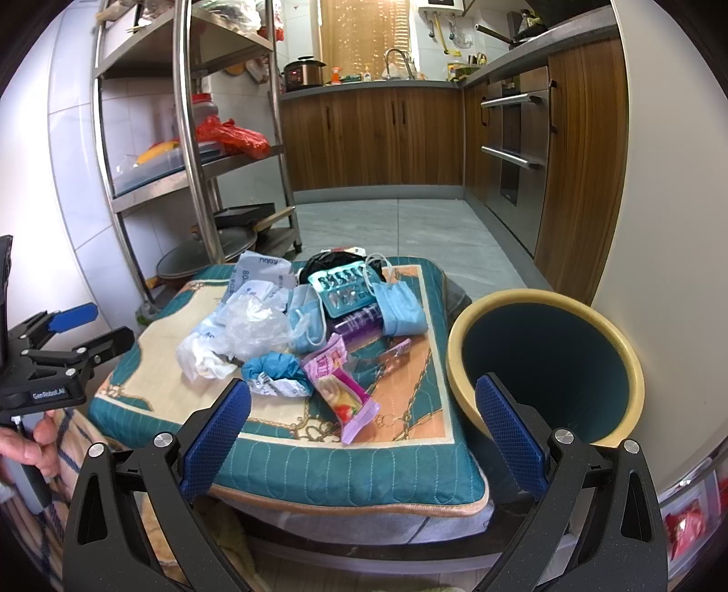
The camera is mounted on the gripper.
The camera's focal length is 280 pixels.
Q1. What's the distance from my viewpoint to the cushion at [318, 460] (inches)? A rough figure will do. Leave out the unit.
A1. 9

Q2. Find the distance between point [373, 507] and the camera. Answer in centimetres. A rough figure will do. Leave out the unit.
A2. 19

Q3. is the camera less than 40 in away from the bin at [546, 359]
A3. yes

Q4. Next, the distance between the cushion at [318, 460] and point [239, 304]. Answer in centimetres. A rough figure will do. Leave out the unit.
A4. 18

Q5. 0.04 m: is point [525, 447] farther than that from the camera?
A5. yes

